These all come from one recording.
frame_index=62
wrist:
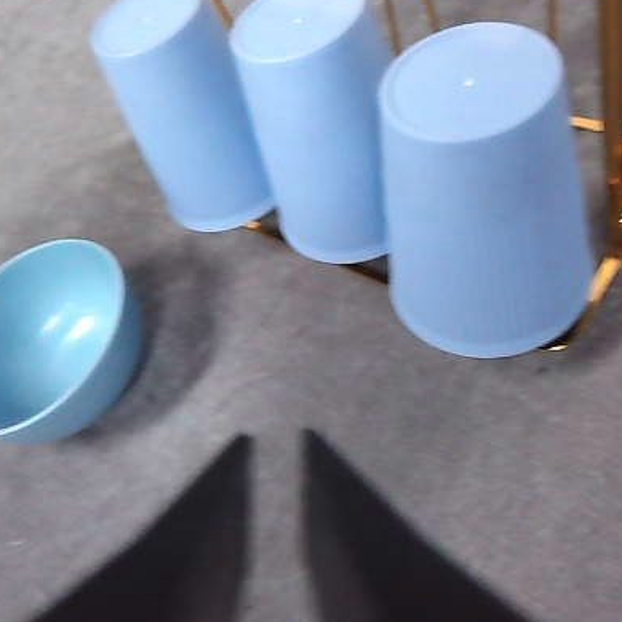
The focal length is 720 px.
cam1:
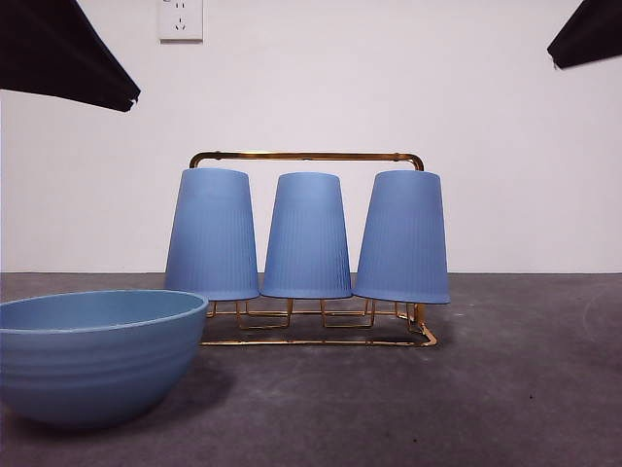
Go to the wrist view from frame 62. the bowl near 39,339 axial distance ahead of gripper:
292 millimeters.
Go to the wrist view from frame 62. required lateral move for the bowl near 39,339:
Left.
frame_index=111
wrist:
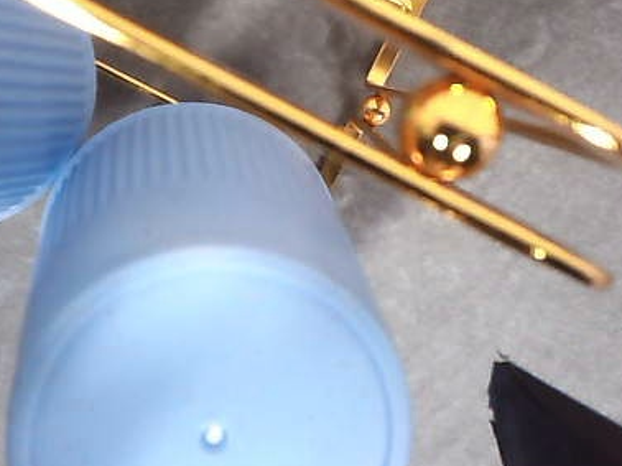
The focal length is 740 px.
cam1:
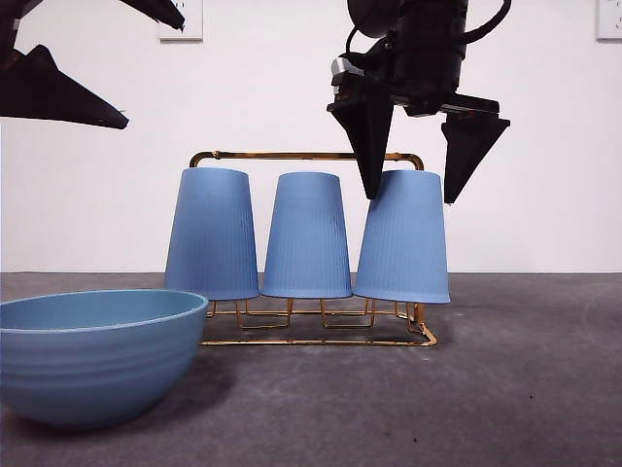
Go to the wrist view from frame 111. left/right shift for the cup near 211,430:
5 millimeters left.
